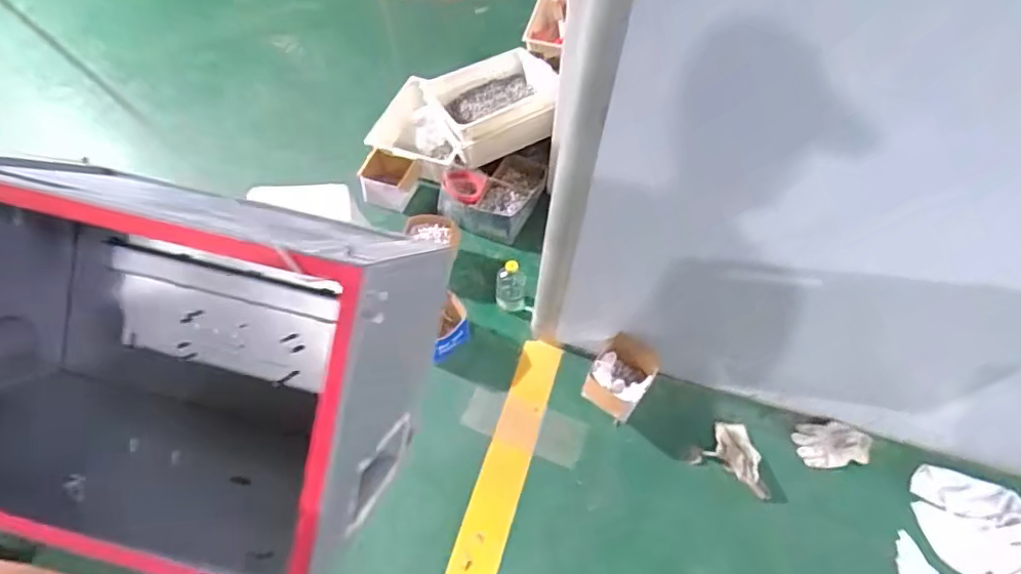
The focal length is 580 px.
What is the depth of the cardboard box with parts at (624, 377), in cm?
142.2
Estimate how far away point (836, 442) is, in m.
1.41
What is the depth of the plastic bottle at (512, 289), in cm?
156.0
